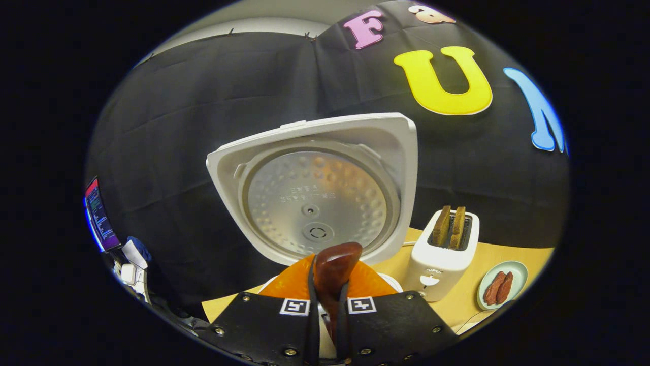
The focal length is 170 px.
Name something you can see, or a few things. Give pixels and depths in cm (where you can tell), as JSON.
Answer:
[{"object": "raised lid", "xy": [320, 188], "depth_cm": 15.2}, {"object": "white toaster", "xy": [444, 254], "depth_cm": 19.3}, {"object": "monitor", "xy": [101, 213]}, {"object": "small plate", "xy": [518, 279]}, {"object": "wooden spoon", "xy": [332, 269], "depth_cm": 8.8}]

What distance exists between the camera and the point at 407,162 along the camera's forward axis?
0.124m

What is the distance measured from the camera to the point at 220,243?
642 millimetres

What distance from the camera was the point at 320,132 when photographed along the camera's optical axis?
0.118m

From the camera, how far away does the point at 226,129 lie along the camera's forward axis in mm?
601

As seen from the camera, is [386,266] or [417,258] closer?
[417,258]

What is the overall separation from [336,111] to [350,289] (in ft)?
2.252

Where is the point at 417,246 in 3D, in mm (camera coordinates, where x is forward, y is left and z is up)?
(233, -159, -119)

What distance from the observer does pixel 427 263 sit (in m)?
0.194

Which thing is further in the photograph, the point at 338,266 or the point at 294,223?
the point at 294,223

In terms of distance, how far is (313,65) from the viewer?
0.621 meters

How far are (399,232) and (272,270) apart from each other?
0.923 meters

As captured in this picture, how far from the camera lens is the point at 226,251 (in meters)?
0.662

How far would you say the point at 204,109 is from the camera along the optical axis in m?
0.505

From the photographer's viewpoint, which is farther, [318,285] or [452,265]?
[452,265]

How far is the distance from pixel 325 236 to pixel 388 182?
0.102m

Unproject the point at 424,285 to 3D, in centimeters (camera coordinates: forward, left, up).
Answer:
(20.0, -17.8, -20.6)

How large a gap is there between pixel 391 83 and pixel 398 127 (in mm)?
471
